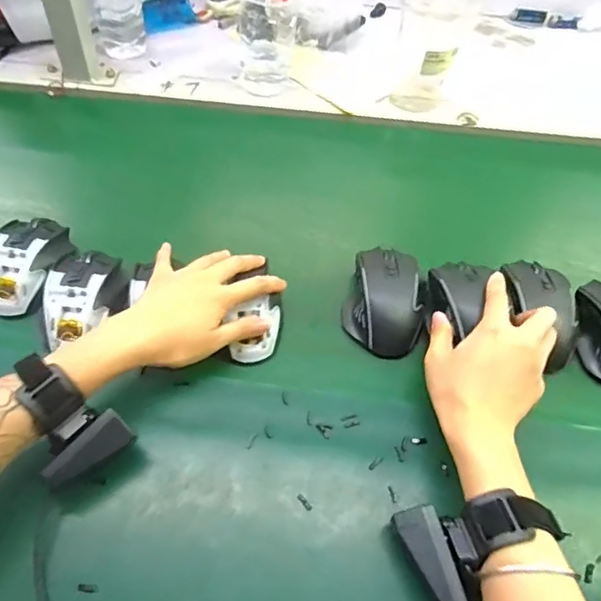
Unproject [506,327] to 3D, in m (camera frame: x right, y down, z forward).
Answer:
(0.155, 0.023, 0.418)

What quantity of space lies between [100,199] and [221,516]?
1.912 feet

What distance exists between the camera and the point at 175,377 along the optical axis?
1.488 ft

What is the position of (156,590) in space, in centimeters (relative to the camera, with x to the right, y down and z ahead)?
(-10.2, 20.7, 34.3)

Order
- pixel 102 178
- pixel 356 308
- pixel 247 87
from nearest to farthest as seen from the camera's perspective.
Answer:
pixel 356 308
pixel 247 87
pixel 102 178

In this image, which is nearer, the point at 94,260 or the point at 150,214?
the point at 94,260

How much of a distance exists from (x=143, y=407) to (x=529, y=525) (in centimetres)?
29.5

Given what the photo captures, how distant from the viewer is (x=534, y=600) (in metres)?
0.299

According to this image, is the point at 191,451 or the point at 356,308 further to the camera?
the point at 356,308

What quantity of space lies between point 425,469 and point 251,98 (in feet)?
1.670

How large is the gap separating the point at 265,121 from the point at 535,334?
0.563 m

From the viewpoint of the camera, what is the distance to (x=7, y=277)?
465 mm

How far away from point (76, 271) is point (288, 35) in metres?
0.408

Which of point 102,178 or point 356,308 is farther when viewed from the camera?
point 102,178

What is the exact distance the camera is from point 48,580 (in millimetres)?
335

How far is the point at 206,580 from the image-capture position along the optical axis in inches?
13.79

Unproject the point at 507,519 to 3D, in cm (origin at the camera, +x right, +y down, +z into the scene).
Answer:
(13.0, 14.1, 33.5)

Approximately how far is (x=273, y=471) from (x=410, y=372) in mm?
157

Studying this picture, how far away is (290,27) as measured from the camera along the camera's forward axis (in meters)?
0.676

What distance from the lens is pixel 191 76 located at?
2.393ft

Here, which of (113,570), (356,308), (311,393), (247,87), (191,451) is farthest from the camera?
(247,87)

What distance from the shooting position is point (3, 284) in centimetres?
46.6

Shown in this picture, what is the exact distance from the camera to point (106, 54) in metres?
0.746
